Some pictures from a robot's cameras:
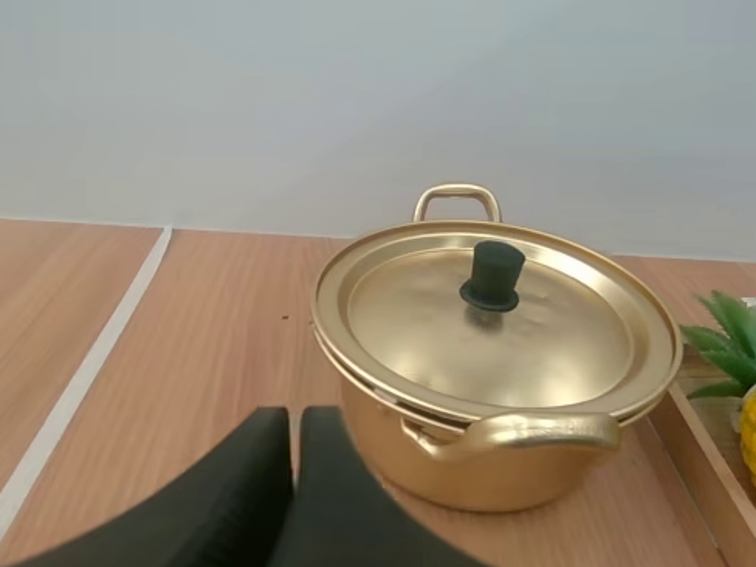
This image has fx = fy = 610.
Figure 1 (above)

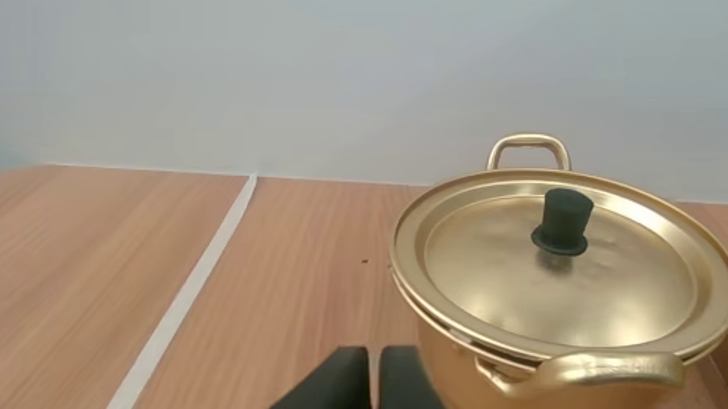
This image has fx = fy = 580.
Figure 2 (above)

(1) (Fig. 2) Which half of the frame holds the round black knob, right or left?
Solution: Right
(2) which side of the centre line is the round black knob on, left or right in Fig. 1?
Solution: Right
